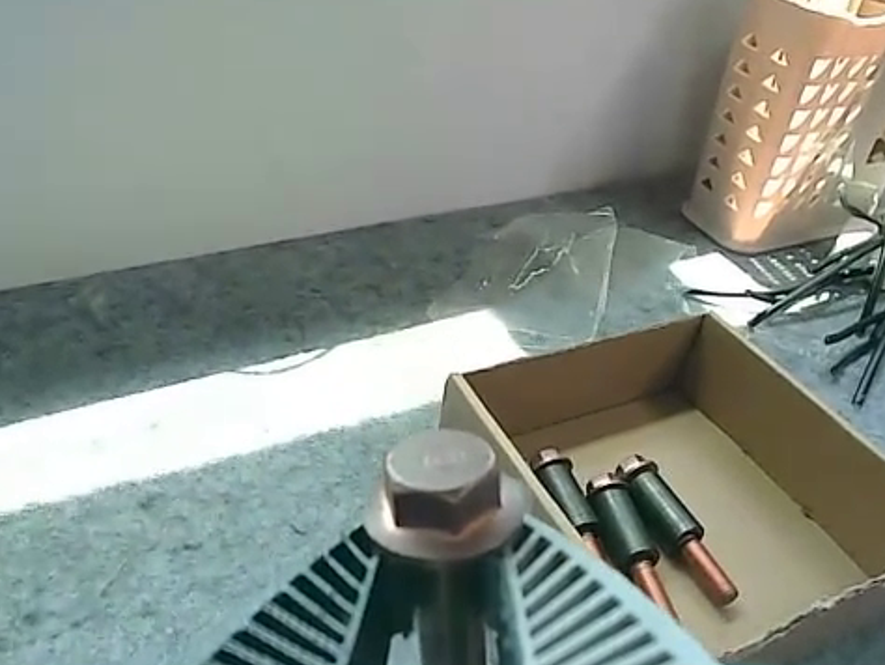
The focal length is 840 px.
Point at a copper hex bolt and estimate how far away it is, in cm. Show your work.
Position in the image: (676, 529)
Endpoints: (632, 456), (723, 607)
Size in the image = √((723 − 632)² + (607 − 456)²) = 176 px
True size ≈ 7.5 cm
Distance = focal length × true size ÷ size in the image = 840 × 7.5 ÷ 176 = 35.8 cm
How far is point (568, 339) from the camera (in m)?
0.459
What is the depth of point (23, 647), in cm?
29.7
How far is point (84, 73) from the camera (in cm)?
41.0
